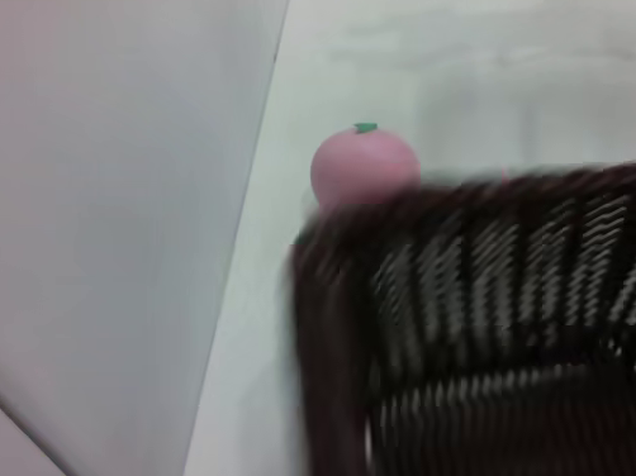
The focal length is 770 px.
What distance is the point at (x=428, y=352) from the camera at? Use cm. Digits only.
38.2
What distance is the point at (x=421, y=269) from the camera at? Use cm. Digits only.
34.9
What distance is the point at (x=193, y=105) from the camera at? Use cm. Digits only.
44.4
